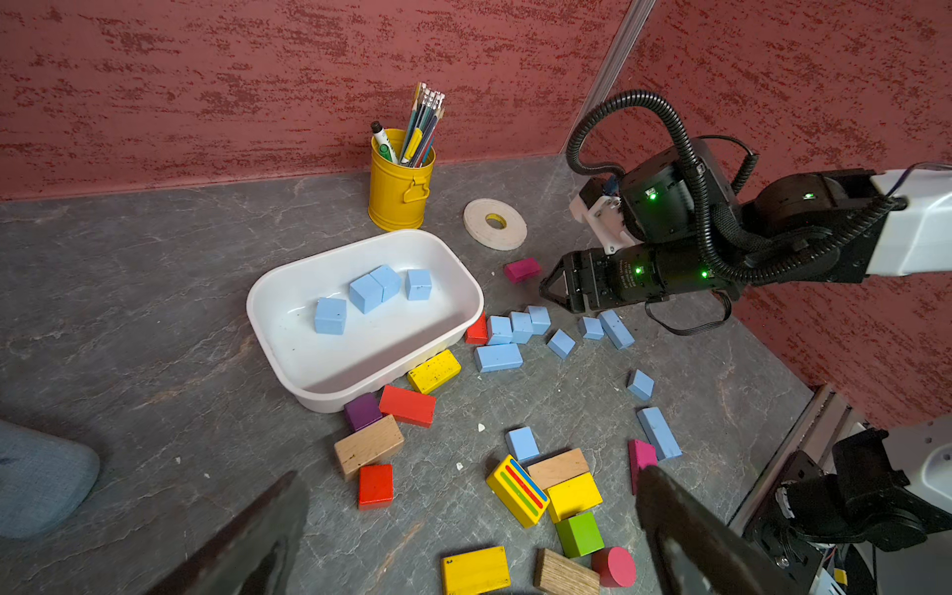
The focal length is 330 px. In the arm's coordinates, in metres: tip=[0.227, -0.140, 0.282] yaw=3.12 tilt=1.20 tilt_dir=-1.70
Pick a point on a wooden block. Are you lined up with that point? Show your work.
Wooden block: pixel (372, 445)
Where the gripper would land if lowered vertically: (389, 567)
Gap right in the picture ~ -0.033 m
Gap up in the picture ~ 0.085 m
Picture right, in the arm's axes = (cos(yaw), sin(yaw)) = (cos(3.12), sin(3.12)) = (-1.000, 0.022)
Picture up, in the arm's axes = (-sin(yaw), cos(yaw)) = (-0.022, -1.000)
Move = gap right * picture right + gap up * picture up = -0.033 * (-1.000, 0.022) + 0.085 * (-0.022, -1.000) = (0.031, -0.086) m
Goal = tip + move = (0.227, -0.140) + (0.031, -0.086) = (0.258, -0.226) m
Length of the move = sqrt(0.031**2 + (-0.086)**2) = 0.091 m
Lined up (within 0.02 m)? 0.091 >= 0.02, so no
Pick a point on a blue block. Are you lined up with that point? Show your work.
Blue block: pixel (656, 428)
Where the gripper would land if lowered vertically: (389, 567)
Gap right in the picture ~ 0.324 m
Gap up in the picture ~ 0.142 m
Picture right, in the arm's axes = (cos(yaw), sin(yaw)) = (cos(3.12), sin(3.12)) = (-1.000, 0.022)
Picture up, in the arm's axes = (-sin(yaw), cos(yaw)) = (-0.022, -1.000)
Move = gap right * picture right + gap up * picture up = 0.324 * (-1.000, 0.022) + 0.142 * (-0.022, -1.000) = (-0.327, -0.135) m
Goal = tip + move = (0.227, -0.140) + (-0.327, -0.135) = (-0.100, -0.275) m
Length of the move = sqrt((-0.327)**2 + (-0.135)**2) = 0.354 m
Lined up (within 0.02 m)? 0.354 >= 0.02, so no
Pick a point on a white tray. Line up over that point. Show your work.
White tray: pixel (328, 368)
Where the gripper would land if lowered vertically: (389, 567)
Gap right in the picture ~ -0.096 m
Gap up in the picture ~ 0.167 m
Picture right, in the arm's axes = (cos(yaw), sin(yaw)) = (cos(3.12), sin(3.12)) = (-1.000, 0.022)
Picture up, in the arm's axes = (-sin(yaw), cos(yaw)) = (-0.022, -1.000)
Move = gap right * picture right + gap up * picture up = -0.096 * (-1.000, 0.022) + 0.167 * (-0.022, -1.000) = (0.092, -0.169) m
Goal = tip + move = (0.227, -0.140) + (0.092, -0.169) = (0.319, -0.309) m
Length of the move = sqrt(0.092**2 + (-0.169)**2) = 0.192 m
Lined up before moving (within 0.02 m)? 0.192 >= 0.02, so no
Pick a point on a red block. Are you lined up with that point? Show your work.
Red block: pixel (411, 407)
Where the gripper would land if lowered vertically: (389, 567)
Gap right in the picture ~ 0.002 m
Gap up in the picture ~ 0.130 m
Picture right, in the arm's axes = (cos(yaw), sin(yaw)) = (cos(3.12), sin(3.12)) = (-1.000, 0.022)
Picture up, in the arm's axes = (-sin(yaw), cos(yaw)) = (-0.022, -1.000)
Move = gap right * picture right + gap up * picture up = 0.002 * (-1.000, 0.022) + 0.130 * (-0.022, -1.000) = (-0.005, -0.130) m
Goal = tip + move = (0.227, -0.140) + (-0.005, -0.130) = (0.222, -0.270) m
Length of the move = sqrt((-0.005)**2 + (-0.130)**2) = 0.130 m
Lined up (within 0.02 m)? 0.130 >= 0.02, so no
